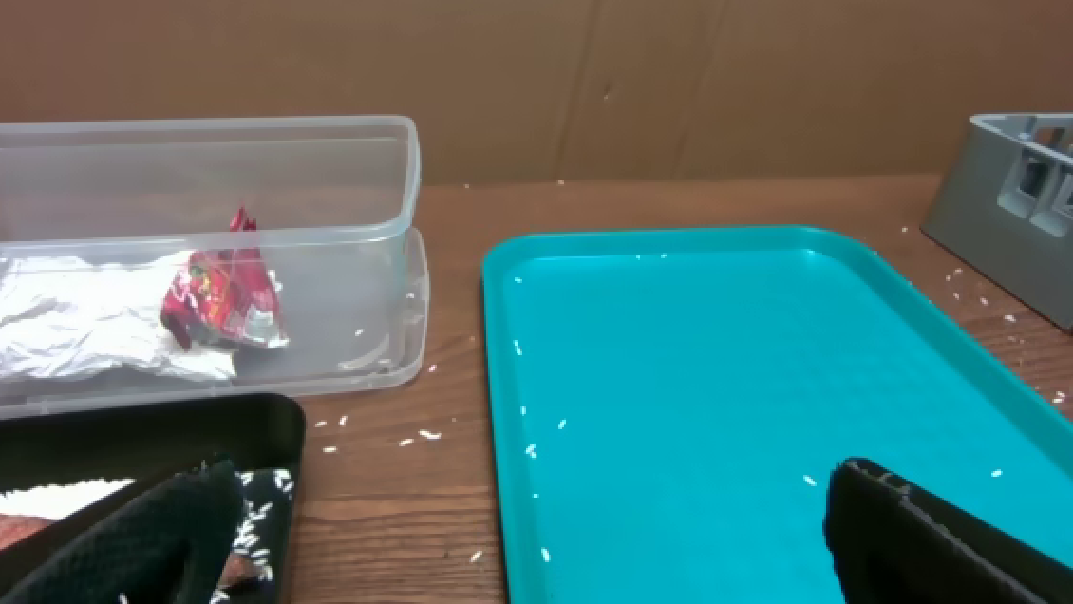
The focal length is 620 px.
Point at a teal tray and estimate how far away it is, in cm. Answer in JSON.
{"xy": [720, 358], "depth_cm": 38.6}
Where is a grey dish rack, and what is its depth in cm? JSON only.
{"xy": [1047, 236], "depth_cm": 43.6}
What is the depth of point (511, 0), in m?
0.570
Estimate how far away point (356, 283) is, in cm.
32.0
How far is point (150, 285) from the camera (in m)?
0.309
